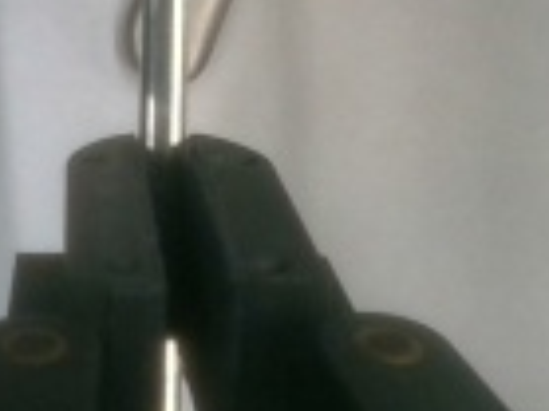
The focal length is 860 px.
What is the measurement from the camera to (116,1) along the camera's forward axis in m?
0.168

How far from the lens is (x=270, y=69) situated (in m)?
0.180

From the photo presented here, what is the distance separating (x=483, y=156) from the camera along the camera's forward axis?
19.7 cm

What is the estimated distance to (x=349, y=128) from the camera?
0.613ft

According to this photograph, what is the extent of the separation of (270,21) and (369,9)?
0.021 m

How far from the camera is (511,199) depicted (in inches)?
7.88

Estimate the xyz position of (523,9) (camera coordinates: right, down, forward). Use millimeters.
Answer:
(51, -42, 196)

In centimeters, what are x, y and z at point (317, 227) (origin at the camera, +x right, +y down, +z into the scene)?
(0.8, 0.4, 18.7)

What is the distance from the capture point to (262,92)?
180mm

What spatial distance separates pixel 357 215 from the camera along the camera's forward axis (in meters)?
0.190

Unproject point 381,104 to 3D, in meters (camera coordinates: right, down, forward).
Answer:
(0.021, -0.021, 0.188)

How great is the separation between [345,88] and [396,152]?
0.69 inches

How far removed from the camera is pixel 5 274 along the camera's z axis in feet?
0.550

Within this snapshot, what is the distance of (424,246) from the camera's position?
0.195m
